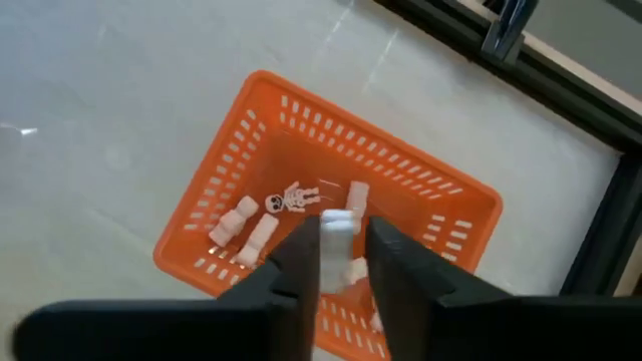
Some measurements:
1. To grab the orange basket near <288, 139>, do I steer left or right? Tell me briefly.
For alignment with the orange basket near <288, 139>, the direction of travel is left.
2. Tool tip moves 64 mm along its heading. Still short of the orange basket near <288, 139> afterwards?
Yes
